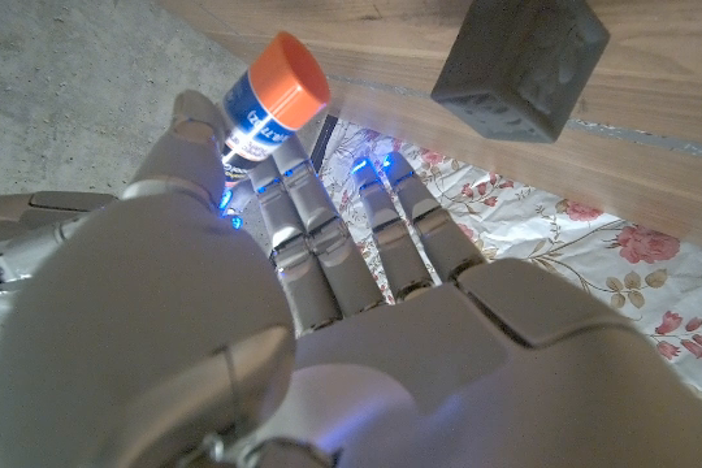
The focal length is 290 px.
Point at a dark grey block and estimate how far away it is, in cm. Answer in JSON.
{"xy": [520, 68], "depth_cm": 13.6}
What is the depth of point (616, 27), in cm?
14.1
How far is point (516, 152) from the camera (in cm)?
37.2
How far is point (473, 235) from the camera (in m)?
0.544
